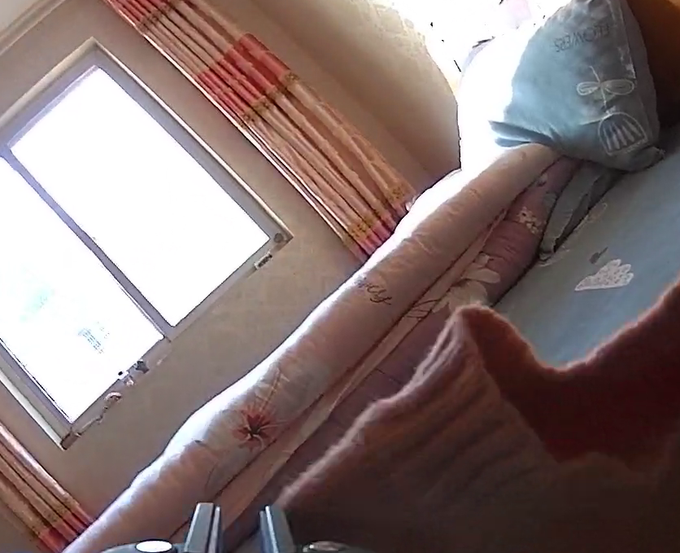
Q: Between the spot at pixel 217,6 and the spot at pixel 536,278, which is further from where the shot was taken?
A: spot at pixel 217,6
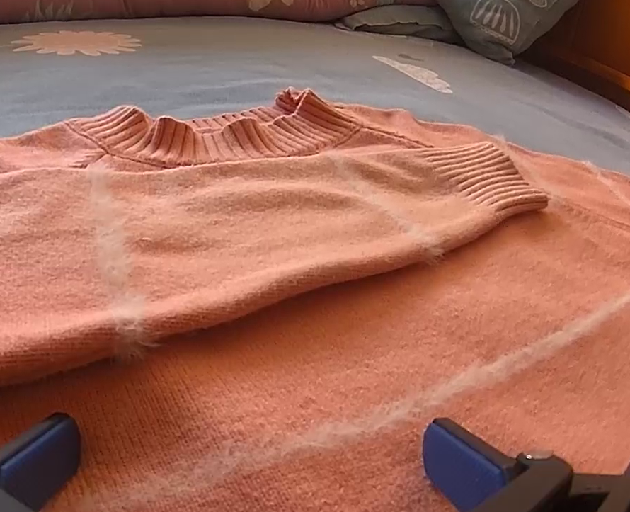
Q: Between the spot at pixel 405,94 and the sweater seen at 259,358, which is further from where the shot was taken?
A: spot at pixel 405,94
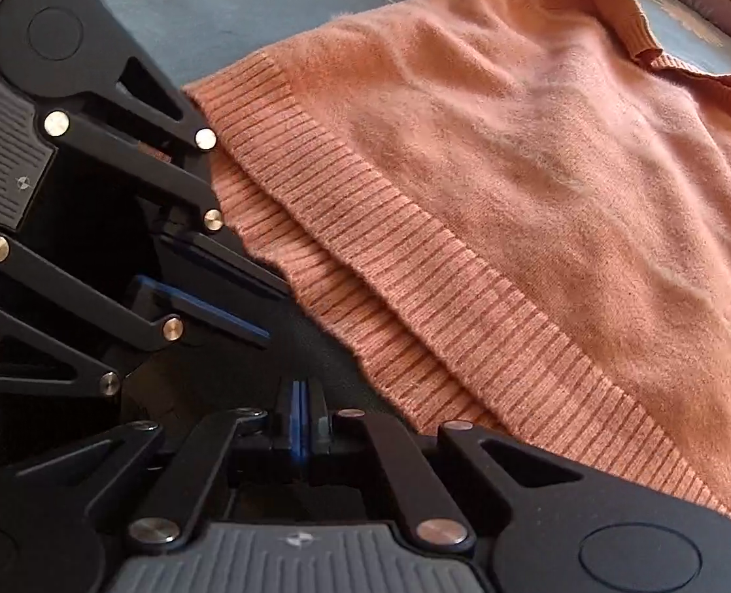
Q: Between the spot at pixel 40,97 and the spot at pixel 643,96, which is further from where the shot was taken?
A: spot at pixel 643,96
